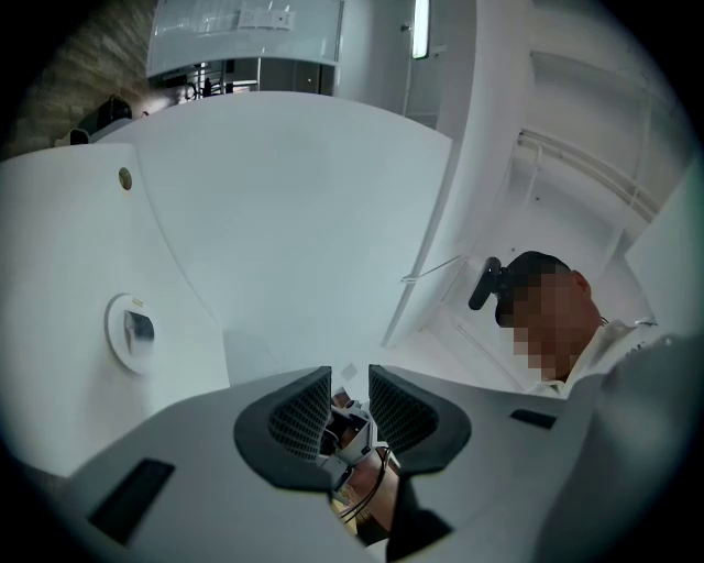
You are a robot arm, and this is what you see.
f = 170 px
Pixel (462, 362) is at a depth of 231 centimeters.
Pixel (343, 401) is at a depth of 196 centimeters.
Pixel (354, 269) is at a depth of 98 centimeters.
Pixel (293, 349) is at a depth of 113 centimeters.
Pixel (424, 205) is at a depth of 95 centimeters.
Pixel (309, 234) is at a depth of 68 centimeters.
